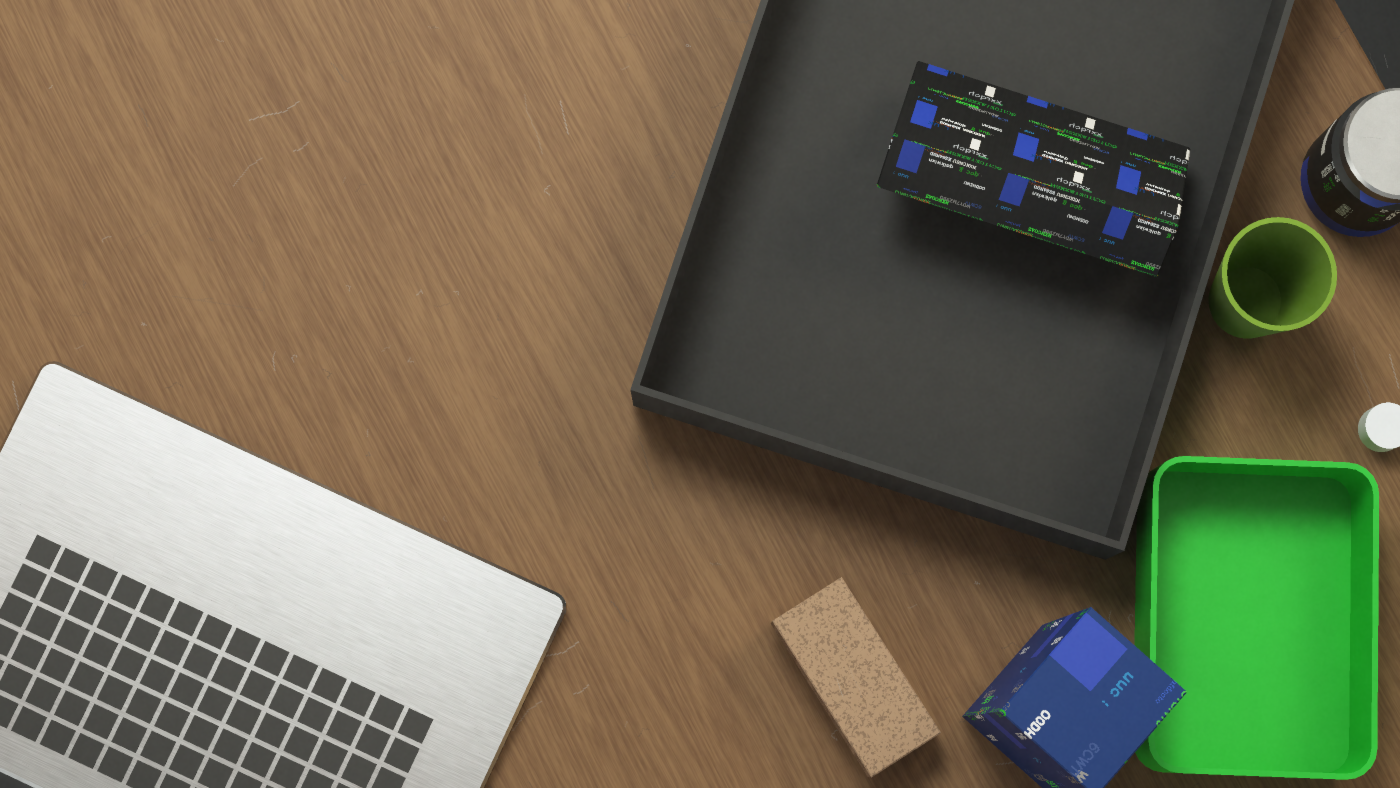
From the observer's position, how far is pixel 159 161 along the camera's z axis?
169.9cm

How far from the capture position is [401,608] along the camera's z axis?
165.2cm

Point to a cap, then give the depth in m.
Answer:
(1380, 427), 1.658 m

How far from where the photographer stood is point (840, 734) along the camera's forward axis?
5.427 ft

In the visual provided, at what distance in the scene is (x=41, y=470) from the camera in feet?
5.453

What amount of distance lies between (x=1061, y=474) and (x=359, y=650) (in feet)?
1.427

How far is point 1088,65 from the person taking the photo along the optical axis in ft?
5.590

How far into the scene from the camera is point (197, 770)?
1.638 m

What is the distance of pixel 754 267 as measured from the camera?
1.688 m

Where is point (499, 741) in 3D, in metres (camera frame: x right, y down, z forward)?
(-0.119, 0.206, 1.642)

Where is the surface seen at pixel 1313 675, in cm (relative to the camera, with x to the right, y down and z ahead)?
(36.8, 16.9, 165.6)

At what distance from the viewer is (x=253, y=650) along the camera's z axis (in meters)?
1.647

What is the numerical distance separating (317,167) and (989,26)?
0.423m

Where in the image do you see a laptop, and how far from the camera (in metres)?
(236,617), 1.651 metres

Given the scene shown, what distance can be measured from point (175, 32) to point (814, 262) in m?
0.420

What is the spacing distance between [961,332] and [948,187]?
10.6 cm
